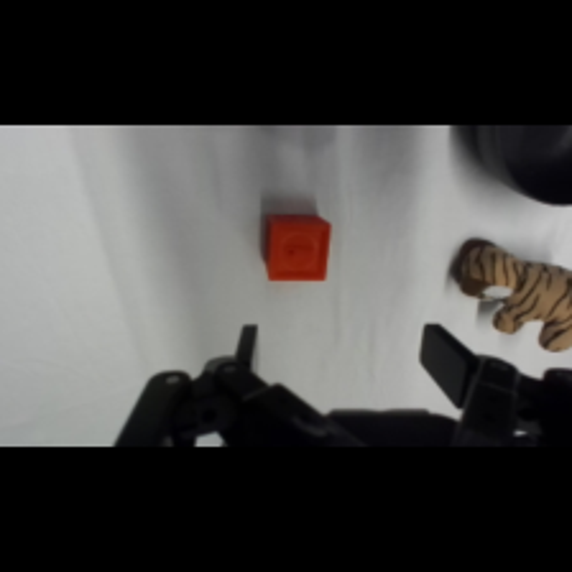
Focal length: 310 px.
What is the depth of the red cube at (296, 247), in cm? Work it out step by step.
Physical span ≈ 5.9 cm
Edge pixels: (264, 247), (328, 247)
Span in the image = 328 − 264 = 64 px
Distance = focal length × physical span ÷ span in the image = 310 × 5.9 ÷ 64 = 28.6 cm
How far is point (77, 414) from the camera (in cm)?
38.5
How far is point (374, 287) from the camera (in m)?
0.361
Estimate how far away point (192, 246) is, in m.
0.325
